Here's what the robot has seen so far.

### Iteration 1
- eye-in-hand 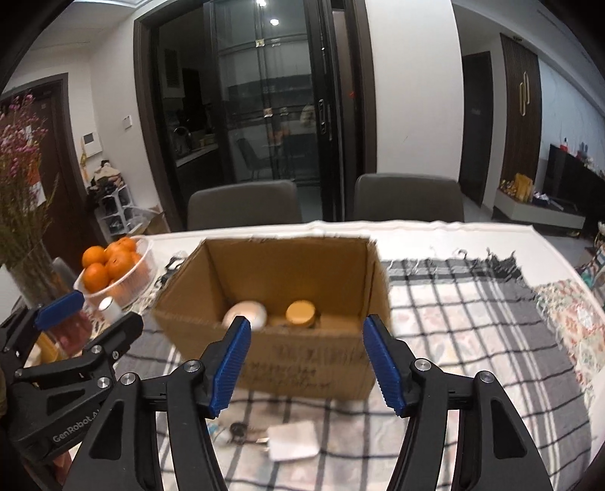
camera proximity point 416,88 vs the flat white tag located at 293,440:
the flat white tag located at 293,440

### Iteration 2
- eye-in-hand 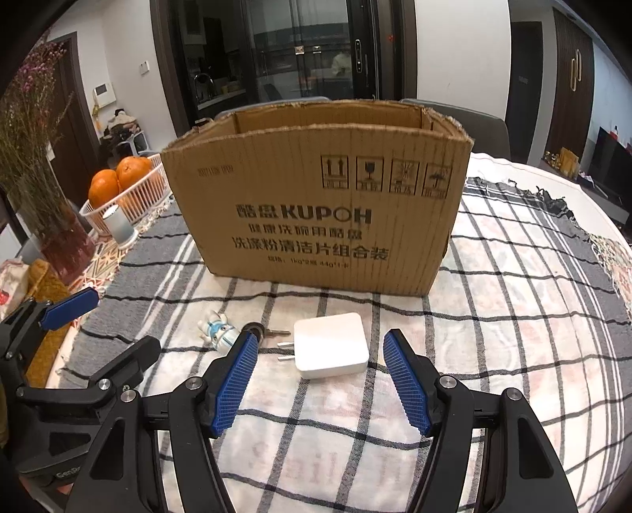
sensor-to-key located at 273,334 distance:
0.210 meters
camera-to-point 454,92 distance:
0.925 meters

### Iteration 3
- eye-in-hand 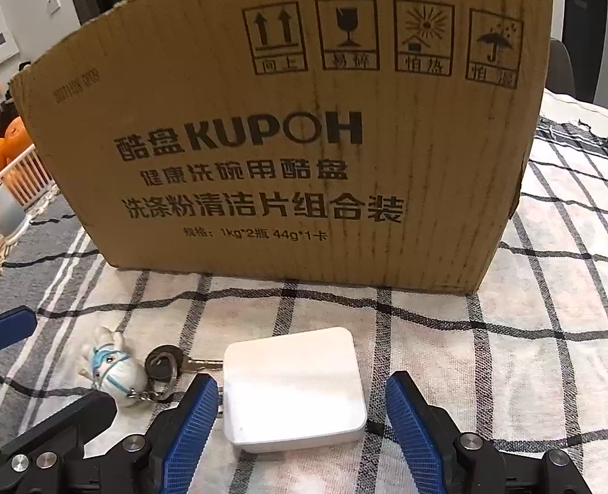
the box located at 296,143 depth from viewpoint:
0.111 meters

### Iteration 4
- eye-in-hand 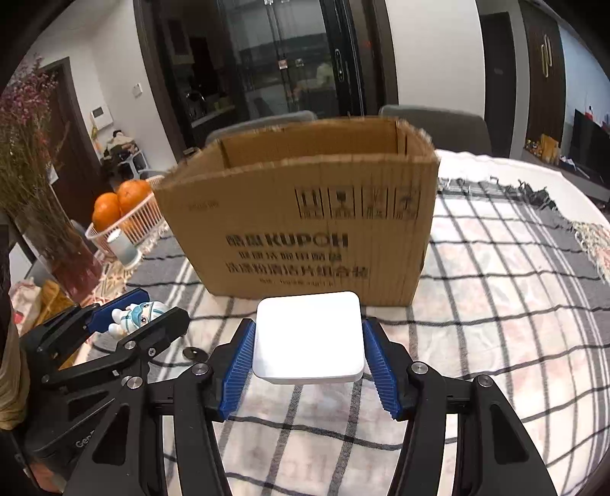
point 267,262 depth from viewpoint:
0.208 meters

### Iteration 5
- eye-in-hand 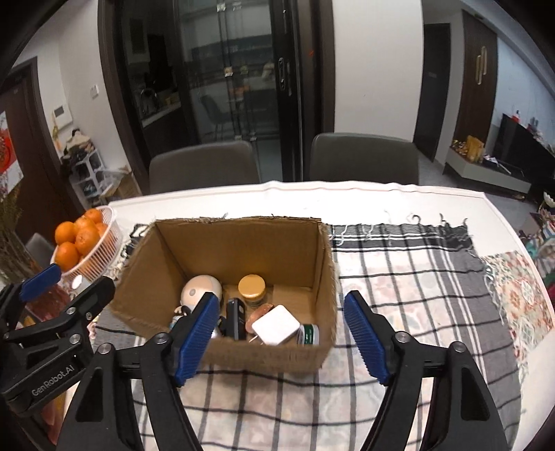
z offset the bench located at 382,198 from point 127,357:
0.456 meters
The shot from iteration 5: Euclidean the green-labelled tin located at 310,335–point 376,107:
1.387 meters
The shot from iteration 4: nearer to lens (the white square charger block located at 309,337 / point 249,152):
the white square charger block located at 309,337
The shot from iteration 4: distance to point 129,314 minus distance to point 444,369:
-0.045 meters
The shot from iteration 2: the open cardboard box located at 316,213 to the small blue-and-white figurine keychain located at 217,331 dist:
0.125 meters
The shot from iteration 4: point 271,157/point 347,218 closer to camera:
point 347,218
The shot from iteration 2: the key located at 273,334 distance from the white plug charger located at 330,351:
0.063 meters
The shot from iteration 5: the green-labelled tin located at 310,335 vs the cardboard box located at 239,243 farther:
the cardboard box
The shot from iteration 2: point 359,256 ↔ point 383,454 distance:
0.155 meters
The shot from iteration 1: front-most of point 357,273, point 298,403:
point 298,403
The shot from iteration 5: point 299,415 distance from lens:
0.210 meters
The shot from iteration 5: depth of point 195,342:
0.081 meters
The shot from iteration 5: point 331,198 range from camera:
0.524 meters
